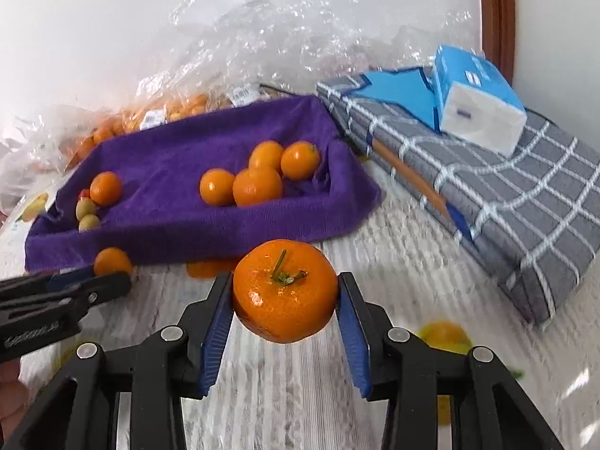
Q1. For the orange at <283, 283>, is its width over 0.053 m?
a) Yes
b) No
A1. b

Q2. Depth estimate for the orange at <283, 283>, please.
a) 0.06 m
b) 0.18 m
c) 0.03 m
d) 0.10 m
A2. d

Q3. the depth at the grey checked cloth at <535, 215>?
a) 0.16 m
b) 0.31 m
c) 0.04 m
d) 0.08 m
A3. a

